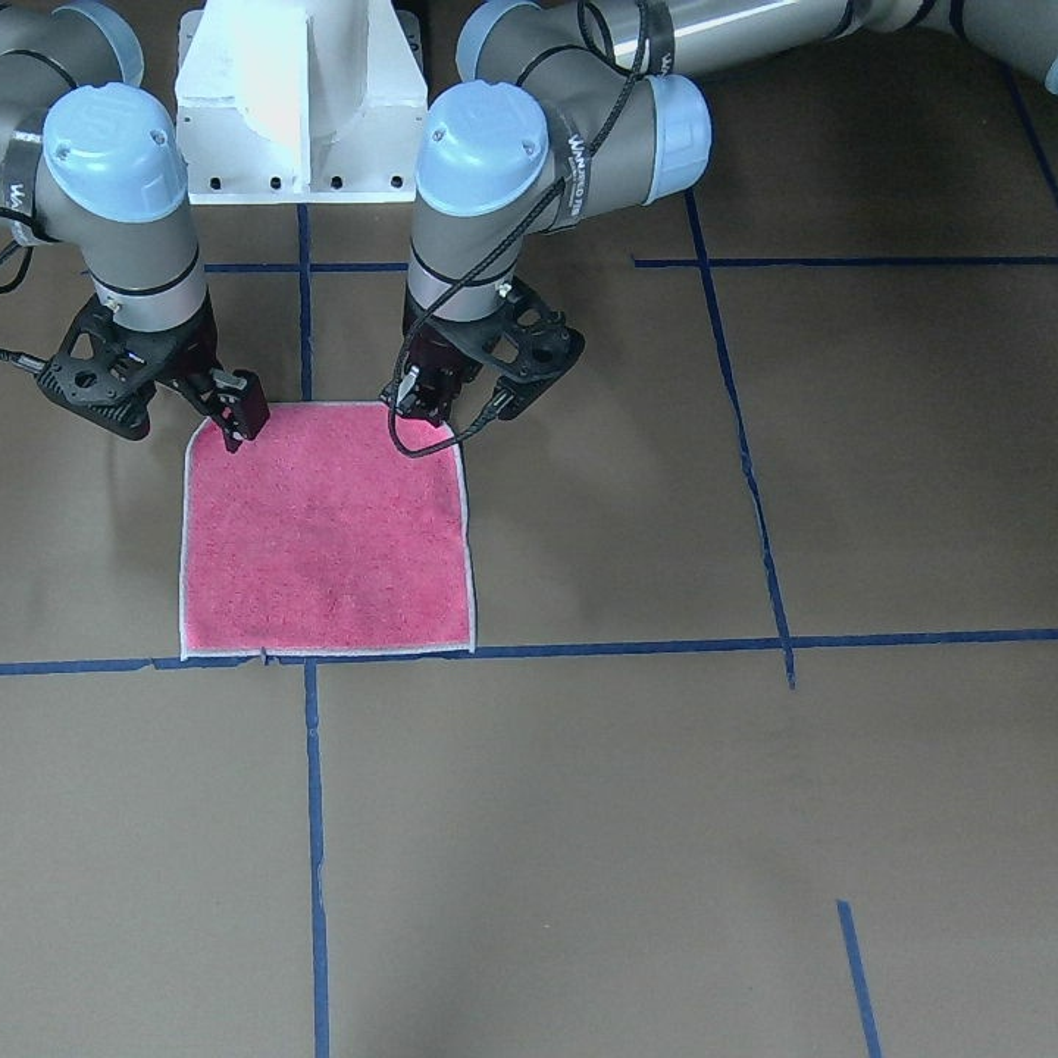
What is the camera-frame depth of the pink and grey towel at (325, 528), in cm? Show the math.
Opposite edges: (181, 534), (469, 521)
Physical size ≈ 24.9 cm
Size in pixels = √((469 − 181)² + (534 − 521)²) = 288 px
Focal length ≈ 1020 px
Depth = focal length × physical size / size in pixels = 1020 × 24.9 / 288 = 88.2 cm
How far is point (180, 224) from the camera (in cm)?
63.2
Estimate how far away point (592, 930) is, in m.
0.756
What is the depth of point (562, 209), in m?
0.649
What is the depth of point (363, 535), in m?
0.879
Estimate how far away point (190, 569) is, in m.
0.860
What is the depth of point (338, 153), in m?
1.027
